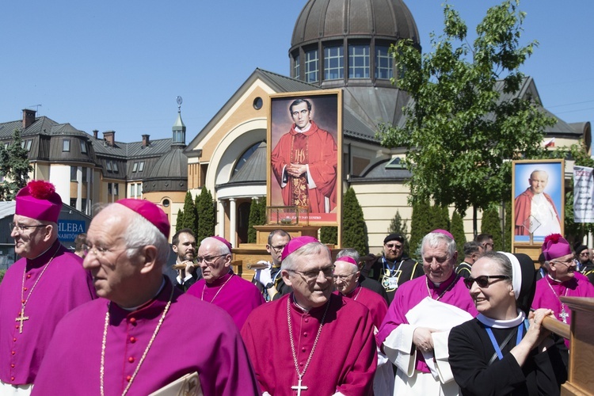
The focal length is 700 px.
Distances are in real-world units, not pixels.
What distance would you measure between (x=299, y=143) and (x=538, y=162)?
6.49 metres

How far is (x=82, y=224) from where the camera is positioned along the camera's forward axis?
13.5 m

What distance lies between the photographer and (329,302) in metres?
4.54

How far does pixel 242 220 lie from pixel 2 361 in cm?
3842

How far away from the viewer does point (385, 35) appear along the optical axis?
44.3 meters

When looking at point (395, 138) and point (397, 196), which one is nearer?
point (395, 138)

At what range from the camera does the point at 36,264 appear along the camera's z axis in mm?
4996

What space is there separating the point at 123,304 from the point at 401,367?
286cm

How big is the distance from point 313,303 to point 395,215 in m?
33.1

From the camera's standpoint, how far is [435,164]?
19375mm

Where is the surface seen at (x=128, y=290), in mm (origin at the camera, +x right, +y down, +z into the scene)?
(-680, 373, 2838)

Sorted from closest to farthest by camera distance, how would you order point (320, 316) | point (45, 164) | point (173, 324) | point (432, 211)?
point (173, 324), point (320, 316), point (432, 211), point (45, 164)

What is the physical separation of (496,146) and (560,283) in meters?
12.9

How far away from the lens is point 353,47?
146 feet

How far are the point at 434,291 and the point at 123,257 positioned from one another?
3548 millimetres

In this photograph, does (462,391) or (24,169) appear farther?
(24,169)

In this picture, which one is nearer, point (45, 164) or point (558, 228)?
point (558, 228)

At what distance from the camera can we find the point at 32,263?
501 centimetres

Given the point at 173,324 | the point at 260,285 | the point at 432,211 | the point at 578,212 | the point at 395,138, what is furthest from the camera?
the point at 432,211

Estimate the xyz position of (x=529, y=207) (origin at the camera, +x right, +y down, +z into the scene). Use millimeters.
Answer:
(5790, 247, 17500)

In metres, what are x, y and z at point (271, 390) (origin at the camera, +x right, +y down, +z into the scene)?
(-0.16, 1.20, 4.39)

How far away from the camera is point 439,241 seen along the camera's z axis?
571 centimetres

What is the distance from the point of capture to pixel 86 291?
4.82m
